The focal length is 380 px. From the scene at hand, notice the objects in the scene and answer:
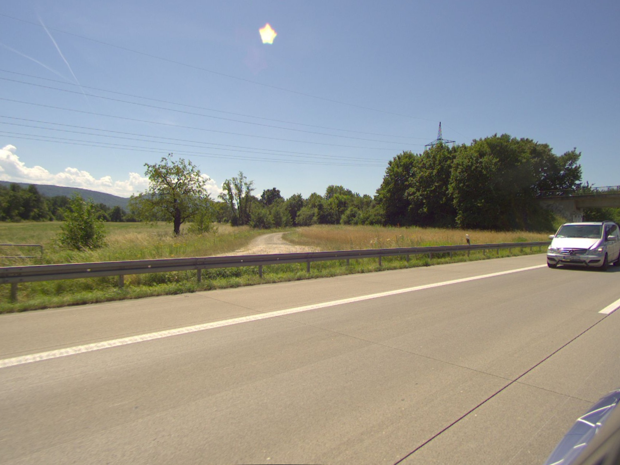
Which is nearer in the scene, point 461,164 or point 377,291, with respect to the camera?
point 377,291

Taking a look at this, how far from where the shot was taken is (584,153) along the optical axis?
69672mm

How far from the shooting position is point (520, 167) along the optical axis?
5866cm

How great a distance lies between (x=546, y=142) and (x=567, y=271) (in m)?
73.5

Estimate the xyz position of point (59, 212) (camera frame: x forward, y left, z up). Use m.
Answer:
(17.90, 12.22, 0.95)

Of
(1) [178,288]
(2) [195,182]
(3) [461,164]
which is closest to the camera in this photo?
(1) [178,288]

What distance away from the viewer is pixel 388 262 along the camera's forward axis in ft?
57.6

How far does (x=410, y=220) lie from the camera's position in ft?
258

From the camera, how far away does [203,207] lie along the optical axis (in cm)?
4332

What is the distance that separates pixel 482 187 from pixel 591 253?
160ft

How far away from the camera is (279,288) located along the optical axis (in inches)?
371

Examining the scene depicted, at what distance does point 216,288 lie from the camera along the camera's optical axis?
931 cm

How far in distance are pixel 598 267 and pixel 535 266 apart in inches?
98.2

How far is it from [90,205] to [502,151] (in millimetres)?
58672

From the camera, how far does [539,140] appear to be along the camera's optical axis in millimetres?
73767

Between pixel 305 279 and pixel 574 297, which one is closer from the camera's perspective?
pixel 574 297

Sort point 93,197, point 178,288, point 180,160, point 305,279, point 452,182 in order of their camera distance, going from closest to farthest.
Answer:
point 178,288 → point 305,279 → point 93,197 → point 180,160 → point 452,182

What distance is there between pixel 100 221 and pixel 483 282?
17429mm

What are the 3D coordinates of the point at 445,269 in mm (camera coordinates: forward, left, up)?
(14413, -4888, -1296)

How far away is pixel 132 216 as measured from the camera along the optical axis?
40705 mm

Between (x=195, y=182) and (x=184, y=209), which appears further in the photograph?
(x=195, y=182)

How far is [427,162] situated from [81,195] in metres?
66.6

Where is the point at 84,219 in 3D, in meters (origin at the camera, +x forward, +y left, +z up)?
(18.12, 11.09, 0.62)
